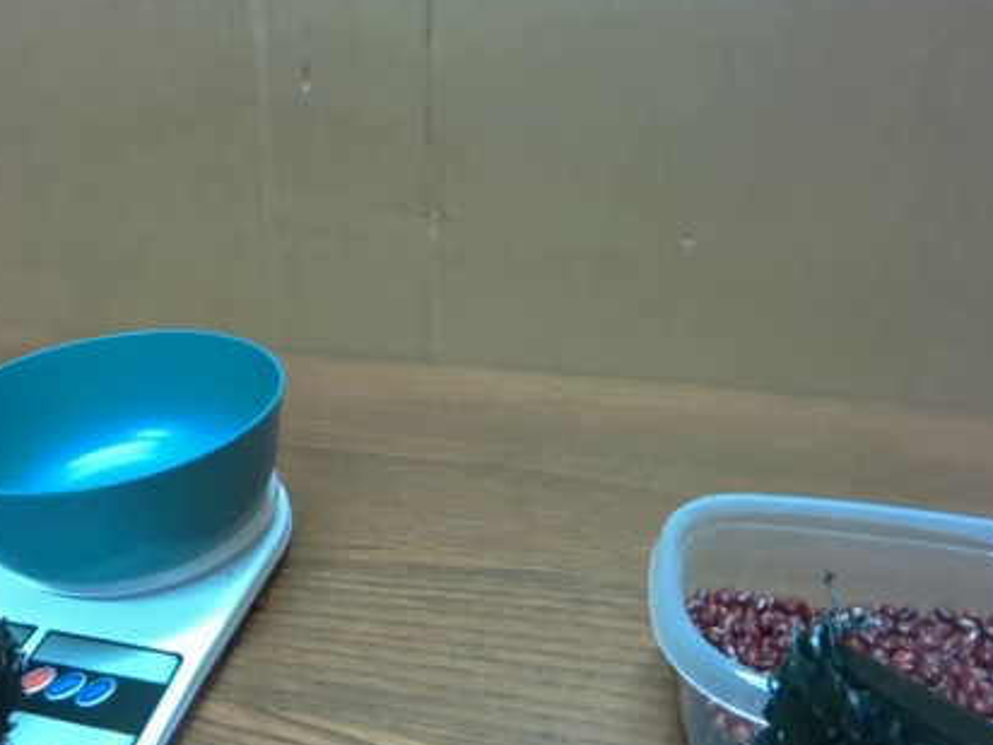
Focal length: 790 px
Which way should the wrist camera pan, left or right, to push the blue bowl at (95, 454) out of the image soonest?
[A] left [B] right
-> B
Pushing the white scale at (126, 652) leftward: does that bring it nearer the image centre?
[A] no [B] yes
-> A
